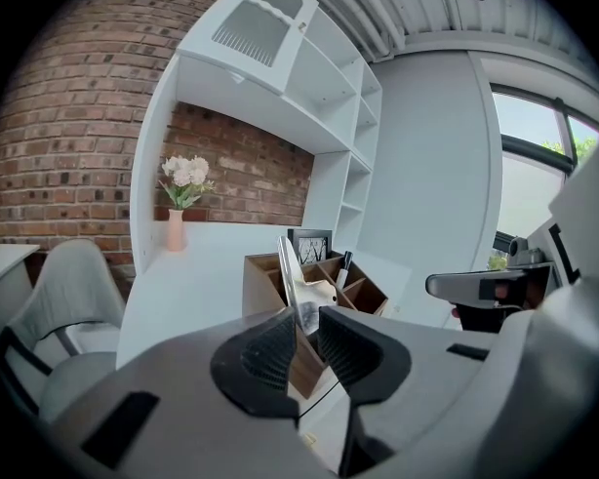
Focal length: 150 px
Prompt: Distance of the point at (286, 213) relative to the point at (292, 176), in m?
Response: Estimated: 0.217 meters.

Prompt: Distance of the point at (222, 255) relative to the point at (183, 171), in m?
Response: Estimated: 0.275 meters.

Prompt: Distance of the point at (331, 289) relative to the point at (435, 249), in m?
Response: Estimated: 0.823 meters.

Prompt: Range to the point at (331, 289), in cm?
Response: 18.9 centimeters, roughly.

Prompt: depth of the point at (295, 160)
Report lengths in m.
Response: It's 0.778 meters away.

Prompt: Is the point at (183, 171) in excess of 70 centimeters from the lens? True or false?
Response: False

